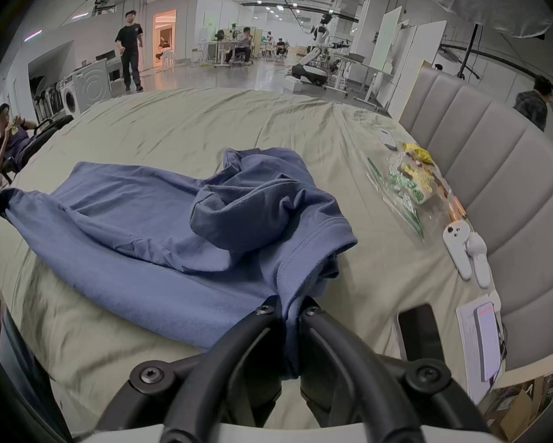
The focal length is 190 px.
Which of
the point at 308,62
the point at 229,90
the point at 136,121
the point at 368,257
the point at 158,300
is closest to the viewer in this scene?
the point at 158,300

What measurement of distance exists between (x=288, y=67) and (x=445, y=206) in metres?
5.530

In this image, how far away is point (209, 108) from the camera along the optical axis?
1.829 ft

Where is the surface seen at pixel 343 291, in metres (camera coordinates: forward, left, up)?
(0.230, -0.087, -0.093)

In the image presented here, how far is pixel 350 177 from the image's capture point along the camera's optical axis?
15.10 inches

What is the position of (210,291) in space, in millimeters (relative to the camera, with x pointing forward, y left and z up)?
(193, 74, -76)

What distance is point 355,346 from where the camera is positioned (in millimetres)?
57

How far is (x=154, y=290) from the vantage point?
0.177 m

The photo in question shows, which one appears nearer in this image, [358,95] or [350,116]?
[350,116]

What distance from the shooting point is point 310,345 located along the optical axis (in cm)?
7.2

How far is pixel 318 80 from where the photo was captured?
2899 millimetres

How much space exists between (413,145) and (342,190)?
1.364ft

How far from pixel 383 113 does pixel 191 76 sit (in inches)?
159.20

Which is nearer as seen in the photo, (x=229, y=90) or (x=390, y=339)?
(x=390, y=339)

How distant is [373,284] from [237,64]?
5.922 metres

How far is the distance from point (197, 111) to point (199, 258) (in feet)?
1.811

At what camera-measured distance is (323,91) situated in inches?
109.21

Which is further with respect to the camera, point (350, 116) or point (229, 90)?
point (229, 90)

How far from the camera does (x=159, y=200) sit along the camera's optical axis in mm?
278

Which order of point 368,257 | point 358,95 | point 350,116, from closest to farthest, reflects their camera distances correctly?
point 368,257, point 350,116, point 358,95

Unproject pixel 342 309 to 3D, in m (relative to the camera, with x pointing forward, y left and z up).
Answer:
(0.215, -0.081, -0.113)

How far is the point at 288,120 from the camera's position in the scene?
534 millimetres

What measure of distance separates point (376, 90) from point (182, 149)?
170.54 inches
